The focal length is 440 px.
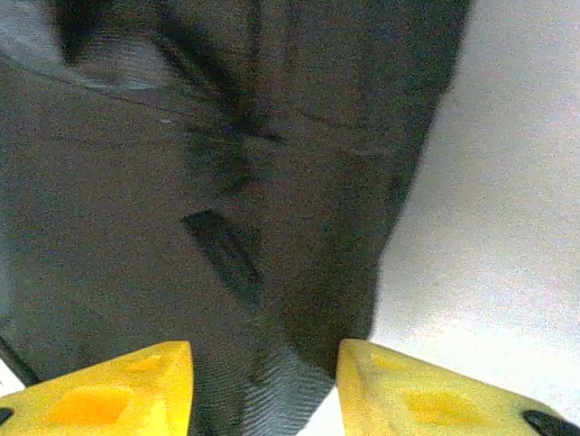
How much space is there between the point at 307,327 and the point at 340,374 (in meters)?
0.012

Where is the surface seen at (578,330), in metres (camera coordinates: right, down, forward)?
(0.067, 0.026, 0.107)

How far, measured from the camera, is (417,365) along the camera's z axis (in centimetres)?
8.1

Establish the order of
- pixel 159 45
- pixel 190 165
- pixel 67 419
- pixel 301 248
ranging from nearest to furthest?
pixel 67 419 < pixel 301 248 < pixel 159 45 < pixel 190 165

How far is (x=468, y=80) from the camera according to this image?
0.352ft

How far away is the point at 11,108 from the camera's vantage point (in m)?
0.223

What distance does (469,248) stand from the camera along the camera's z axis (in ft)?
0.389

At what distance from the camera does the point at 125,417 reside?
0.062 metres

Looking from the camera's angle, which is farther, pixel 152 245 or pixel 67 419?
pixel 152 245

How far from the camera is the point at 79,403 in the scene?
0.071 m

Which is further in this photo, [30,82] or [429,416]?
[30,82]

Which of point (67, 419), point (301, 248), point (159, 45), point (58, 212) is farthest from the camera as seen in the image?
point (58, 212)

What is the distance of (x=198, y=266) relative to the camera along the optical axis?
0.495 ft

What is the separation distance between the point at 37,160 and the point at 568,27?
0.221 m

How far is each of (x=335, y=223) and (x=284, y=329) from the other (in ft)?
0.086

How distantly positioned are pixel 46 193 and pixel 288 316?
169mm

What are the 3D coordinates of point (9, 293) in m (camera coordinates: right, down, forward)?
(-0.156, 0.042, 0.234)

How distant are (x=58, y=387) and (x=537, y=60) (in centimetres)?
11.3

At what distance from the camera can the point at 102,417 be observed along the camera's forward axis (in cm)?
7.3

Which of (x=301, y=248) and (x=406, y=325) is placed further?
(x=406, y=325)

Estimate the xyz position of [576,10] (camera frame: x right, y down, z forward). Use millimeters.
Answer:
(57, -42, 90)

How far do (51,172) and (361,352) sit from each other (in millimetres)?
184

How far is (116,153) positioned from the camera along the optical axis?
176 millimetres
